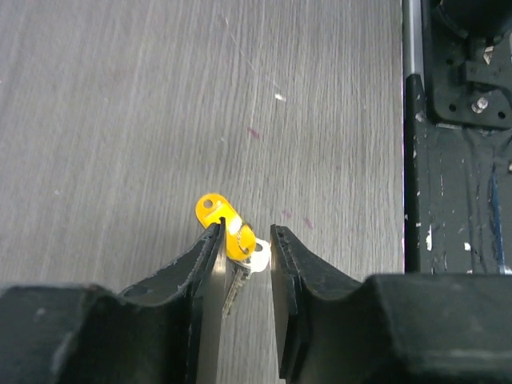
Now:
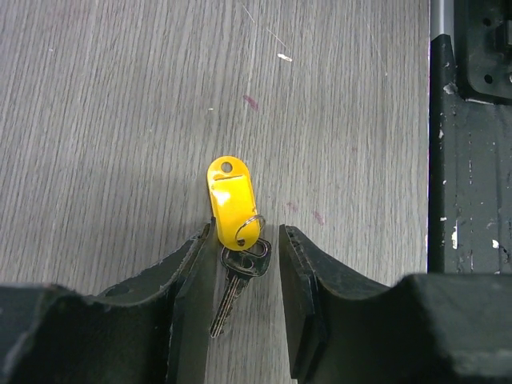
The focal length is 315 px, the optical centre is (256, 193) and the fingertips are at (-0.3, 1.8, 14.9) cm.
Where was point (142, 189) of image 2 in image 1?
[169, 200]
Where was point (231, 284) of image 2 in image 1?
[236, 275]
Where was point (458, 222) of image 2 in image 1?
[431, 227]
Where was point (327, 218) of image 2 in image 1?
[316, 223]
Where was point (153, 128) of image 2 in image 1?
[178, 154]
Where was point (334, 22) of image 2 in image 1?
[320, 68]
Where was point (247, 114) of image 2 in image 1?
[250, 142]
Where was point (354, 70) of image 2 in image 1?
[337, 104]
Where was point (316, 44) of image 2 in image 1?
[305, 86]
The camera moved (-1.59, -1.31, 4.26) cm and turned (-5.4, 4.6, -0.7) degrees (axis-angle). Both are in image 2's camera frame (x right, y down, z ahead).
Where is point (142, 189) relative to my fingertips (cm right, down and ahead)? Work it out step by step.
In image 1: (169, 200)
Lens distortion: small
Without the rotation = (169, 200) rotated by (5.4, -4.6, 0.7) degrees = (141, 169)
Disparity in y = 169 − 189 = -20 px
Pixels from centre = 169 − 193 = -24 px
Depth = (focal length × move down − pixels from centre × move ahead) / disparity = (315 × (-1.31) − (-24) × 4.26) / (-20) = (-412.65 − (-102.24)) / (-20) = -310.41 / (-20) = 15.5 cm
Right of the camera = (x − centre x) × depth / focal length = (142 − 256) × 15.5 / 315 = -5.6 cm
Down from the camera = (y − centre y) × depth / focal length = (189 − 193) × 15.5 / 315 = -0.2 cm
Offset = (right, down, depth) − fingertips = (-5.6, -0.2, 15.5) − (-0.3, 1.8, 14.9) = (-5.3, -2.0, 0.6) cm
If I closed now, would that point be between the fingertips? no
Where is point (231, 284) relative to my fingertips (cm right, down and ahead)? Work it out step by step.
In image 1: (236, 275)
Lens distortion: small
Without the rotation = (236, 275) rotated by (5.4, -4.6, 0.7) degrees = (210, 244)
Disparity in y = 244 − 284 = -40 px
Pixels from centre = 244 − 193 = 51 px
Depth = (focal length × move down − pixels from centre × move ahead) / disparity = (315 × (-1.31) − 51 × 4.26) / (-40) = (-412.65 − 217.26) / (-40) = -629.91 / (-40) = 15.7 cm
Right of the camera = (x − centre x) × depth / focal length = (231 − 256) × 15.7 / 315 = -1.2 cm
Down from the camera = (y − centre y) × depth / focal length = (284 − 193) × 15.7 / 315 = 4.5 cm
Offset = (right, down, depth) − fingertips = (-1.2, 4.5, 15.7) − (-0.3, 1.8, 14.9) = (-0.9, 2.7, 0.8) cm
If I closed now, would that point be between the fingertips? no
